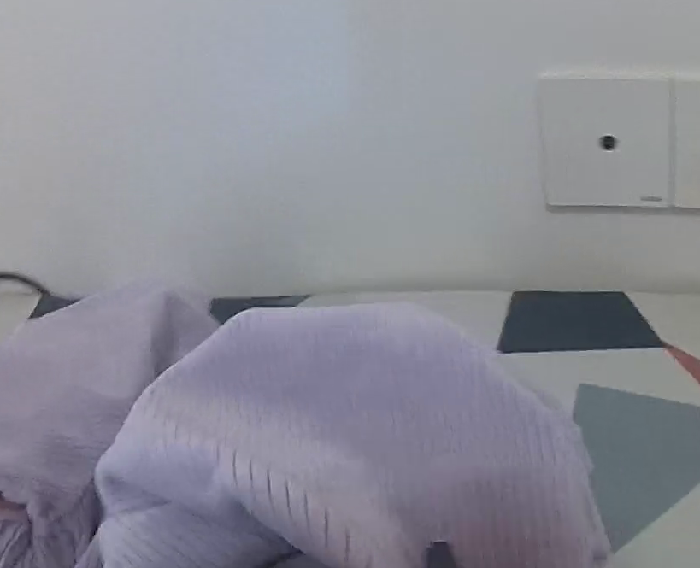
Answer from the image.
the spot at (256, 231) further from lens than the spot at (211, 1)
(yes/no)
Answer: yes
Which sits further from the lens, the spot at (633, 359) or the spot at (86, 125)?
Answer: the spot at (86, 125)
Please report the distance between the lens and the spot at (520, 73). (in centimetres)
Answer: 38.9 centimeters
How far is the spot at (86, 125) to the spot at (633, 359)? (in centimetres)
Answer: 45.3 centimeters
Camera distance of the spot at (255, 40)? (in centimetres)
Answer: 42.7 centimeters
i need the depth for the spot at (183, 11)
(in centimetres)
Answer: 42.6 centimeters
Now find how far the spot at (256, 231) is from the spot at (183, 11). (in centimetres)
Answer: 18.3 centimeters
